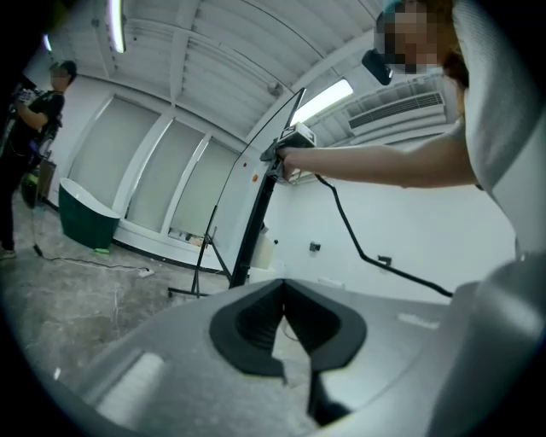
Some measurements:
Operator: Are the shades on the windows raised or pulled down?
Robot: The window shades are pulled down.
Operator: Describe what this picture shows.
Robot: A wide-angle view over a dark gripper shows a white room with shaded windows, a green tub, a tall panel on a stand, a person reaching out an arm on the right and another person in dark clothes on the left.
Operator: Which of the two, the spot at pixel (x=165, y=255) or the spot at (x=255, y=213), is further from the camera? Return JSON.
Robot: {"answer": "spot at pixel (x=165, y=255)"}
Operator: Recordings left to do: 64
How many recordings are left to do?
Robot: 64 recordings
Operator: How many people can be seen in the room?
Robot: Two people can be seen.
